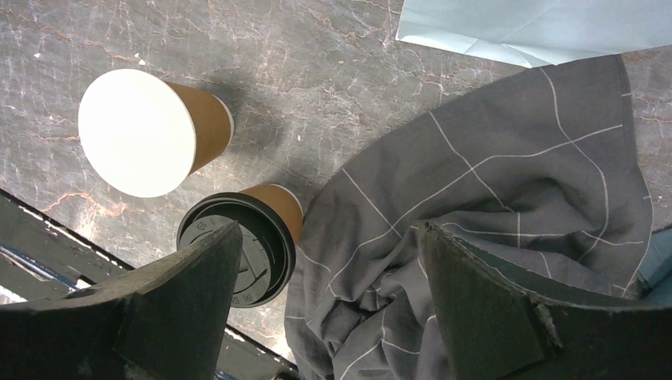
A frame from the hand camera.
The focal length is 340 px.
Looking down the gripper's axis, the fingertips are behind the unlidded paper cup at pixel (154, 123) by 98 mm.
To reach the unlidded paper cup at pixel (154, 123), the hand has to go left.
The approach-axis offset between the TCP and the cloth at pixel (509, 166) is 110 mm.
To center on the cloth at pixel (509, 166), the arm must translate right.
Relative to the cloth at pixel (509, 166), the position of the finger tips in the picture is lower.
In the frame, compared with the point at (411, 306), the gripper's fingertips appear higher.
